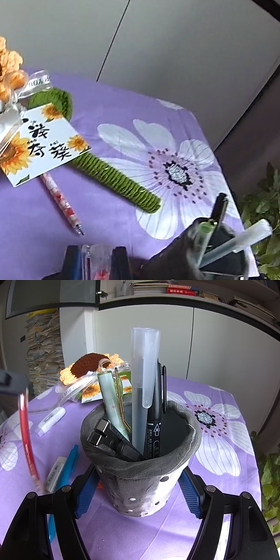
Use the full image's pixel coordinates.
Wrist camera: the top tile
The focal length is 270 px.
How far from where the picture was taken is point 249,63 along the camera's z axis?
787 millimetres

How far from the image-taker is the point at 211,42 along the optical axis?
2.343 feet

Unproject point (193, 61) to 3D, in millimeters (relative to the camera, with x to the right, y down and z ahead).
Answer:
(162, -234, 753)

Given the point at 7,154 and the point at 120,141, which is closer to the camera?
the point at 7,154

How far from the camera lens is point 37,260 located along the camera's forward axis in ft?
0.707

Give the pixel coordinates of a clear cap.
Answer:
[101,259]

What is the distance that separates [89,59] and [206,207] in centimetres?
49.4

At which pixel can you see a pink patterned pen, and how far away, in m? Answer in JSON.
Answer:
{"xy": [62, 203], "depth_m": 0.268}

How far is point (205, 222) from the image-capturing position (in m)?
0.189

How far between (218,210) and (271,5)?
757 millimetres

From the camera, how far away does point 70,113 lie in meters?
0.379

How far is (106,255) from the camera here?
0.123 m

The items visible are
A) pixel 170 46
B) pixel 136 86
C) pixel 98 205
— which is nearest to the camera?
pixel 98 205

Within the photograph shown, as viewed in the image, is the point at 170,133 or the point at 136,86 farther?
the point at 136,86

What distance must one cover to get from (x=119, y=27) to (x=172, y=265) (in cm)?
59.9

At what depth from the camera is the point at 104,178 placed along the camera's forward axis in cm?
31.1

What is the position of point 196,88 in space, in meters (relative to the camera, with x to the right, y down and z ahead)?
(0.182, -0.166, 0.825)

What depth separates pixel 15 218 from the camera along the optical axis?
9.34 inches

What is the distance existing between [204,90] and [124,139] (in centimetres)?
50.9
